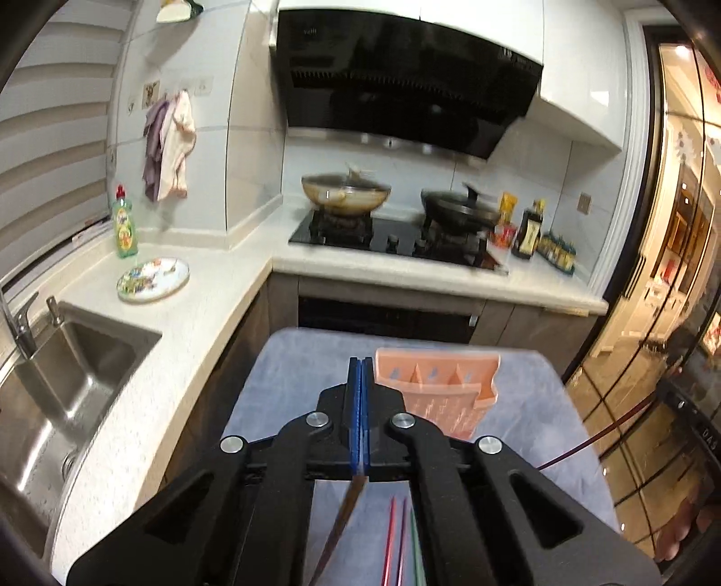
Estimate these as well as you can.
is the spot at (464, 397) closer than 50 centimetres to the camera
Yes
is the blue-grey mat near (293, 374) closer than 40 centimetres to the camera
No
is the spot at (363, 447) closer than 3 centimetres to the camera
No
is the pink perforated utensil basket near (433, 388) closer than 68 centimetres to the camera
Yes
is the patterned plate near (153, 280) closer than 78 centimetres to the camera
Yes
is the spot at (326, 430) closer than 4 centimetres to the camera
No
